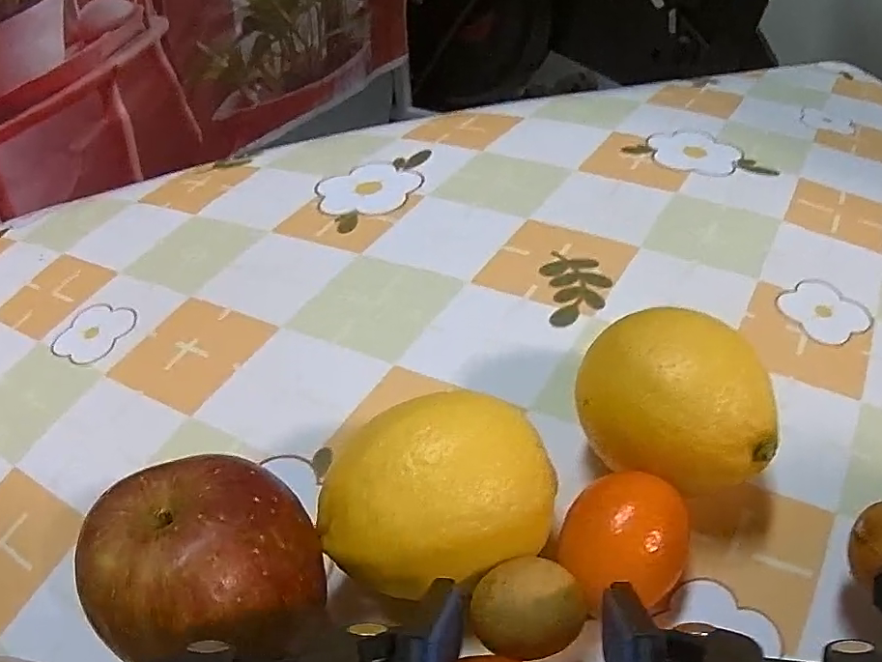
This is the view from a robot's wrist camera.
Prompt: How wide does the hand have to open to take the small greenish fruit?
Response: 1.0 inches

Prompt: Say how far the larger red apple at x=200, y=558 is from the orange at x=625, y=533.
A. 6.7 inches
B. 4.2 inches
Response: B. 4.2 inches

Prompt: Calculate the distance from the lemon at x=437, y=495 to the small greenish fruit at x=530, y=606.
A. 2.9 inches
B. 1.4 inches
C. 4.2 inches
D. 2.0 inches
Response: B. 1.4 inches

